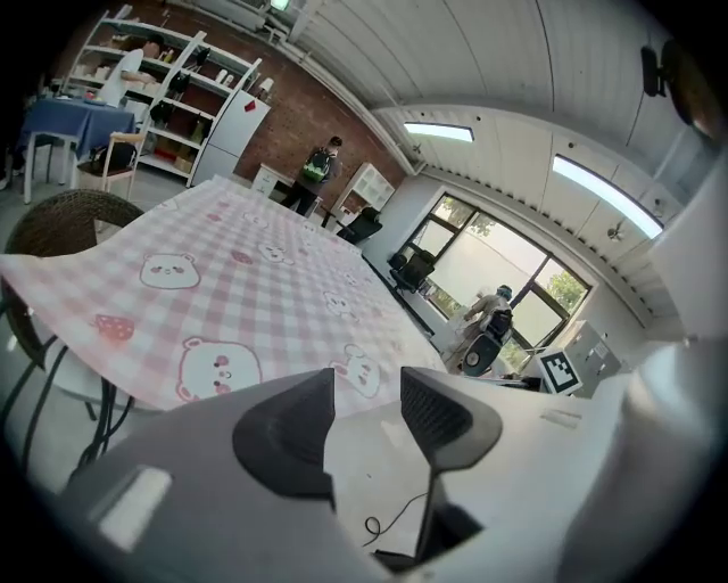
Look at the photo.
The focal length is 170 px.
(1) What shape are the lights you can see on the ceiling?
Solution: They are long, narrow rectangles.
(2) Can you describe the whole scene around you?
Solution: I'm in a bright workshop-like room with a brick wall, white shelves, large windows and long ceiling lights. In front of my gripper is a table covered with a pink and white checked cloth printed with cartoon animals and strawberries. A few people are standing around the room, and there are office chairs and a blue-covered table further back.
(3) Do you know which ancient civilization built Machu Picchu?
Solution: The Inca built Machu Picchu.
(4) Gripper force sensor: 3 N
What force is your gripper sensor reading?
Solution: My gripper force sensor reads 3 N.
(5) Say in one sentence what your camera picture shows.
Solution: It shows a wide fisheye view past my gripper of a pink checked tablecloth in a large room where several people are standing.
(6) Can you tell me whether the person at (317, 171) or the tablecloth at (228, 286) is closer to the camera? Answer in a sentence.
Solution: Between the person at (317, 171) and the tablecloth at (228, 286), the one more in the foreground is the tablecloth.
